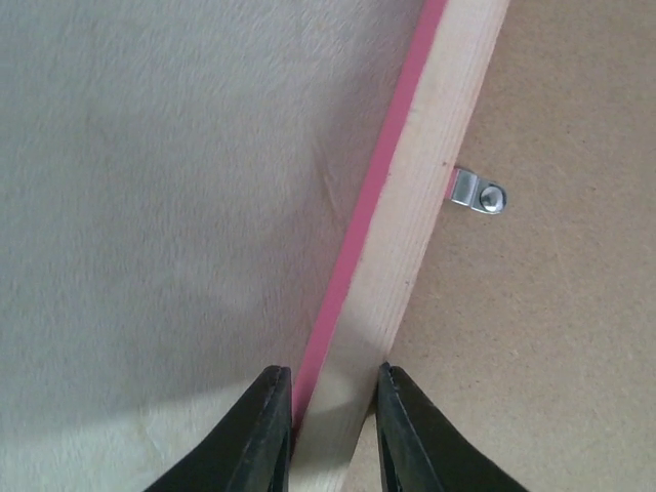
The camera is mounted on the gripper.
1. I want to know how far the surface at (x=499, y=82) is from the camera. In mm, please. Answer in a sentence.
The distance from the camera to the surface at (x=499, y=82) is 117 millimeters.
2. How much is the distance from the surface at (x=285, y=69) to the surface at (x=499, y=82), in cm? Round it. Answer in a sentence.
The direct distance between the surface at (x=285, y=69) and the surface at (x=499, y=82) works out to 6 centimeters.
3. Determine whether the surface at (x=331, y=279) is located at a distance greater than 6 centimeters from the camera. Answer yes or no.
Yes
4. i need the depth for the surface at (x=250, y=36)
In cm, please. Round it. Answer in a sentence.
The surface at (x=250, y=36) sits 10 centimeters from the camera.
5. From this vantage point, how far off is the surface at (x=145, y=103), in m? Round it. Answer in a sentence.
The z-distance from the camera to the surface at (x=145, y=103) is 0.09 meters.
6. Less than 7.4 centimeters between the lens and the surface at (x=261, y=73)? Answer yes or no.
No
